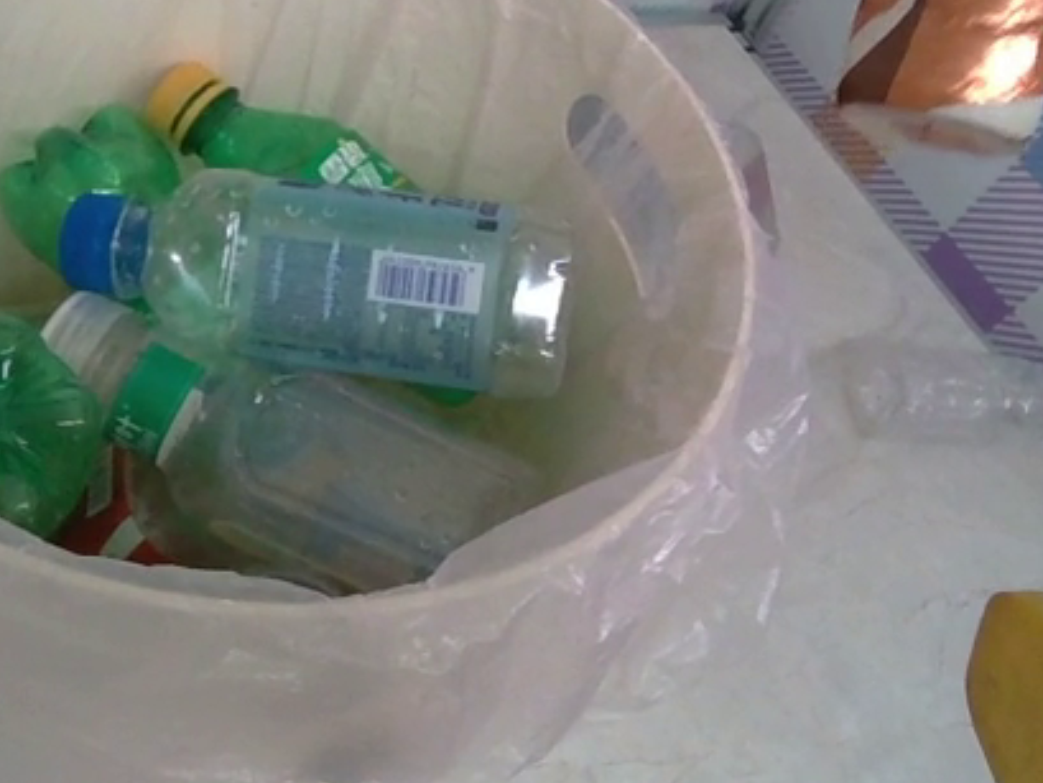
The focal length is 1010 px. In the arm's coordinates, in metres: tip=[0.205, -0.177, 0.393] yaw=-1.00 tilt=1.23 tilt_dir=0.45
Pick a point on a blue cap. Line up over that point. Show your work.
Blue cap: at (98, 256)
Spot straight below the gripper: below the image
Offset right in the image ≈ -0.066 m
Offset up in the image ≈ 0.182 m
Image right, in the arm's axes = (cos(yaw), sin(yaw)) = (cos(-1.00), sin(-1.00)) = (0.540, -0.841)
Image up, in the arm's axes = (-sin(yaw), cos(yaw)) = (0.841, 0.540)
Move = offset right × image right + offset up × image up = -0.066 × (0.540, -0.841) + 0.182 × (0.841, 0.540) = (0.117, 0.154) m
Goal = tip + move = (0.205, -0.177) + (0.117, 0.154) = (0.322, -0.023) m
Distance to move = √(0.117² + 0.154²) = 0.193 m
Already lined up (within 0.02 m)? 0.193 ≥ 0.02, so no
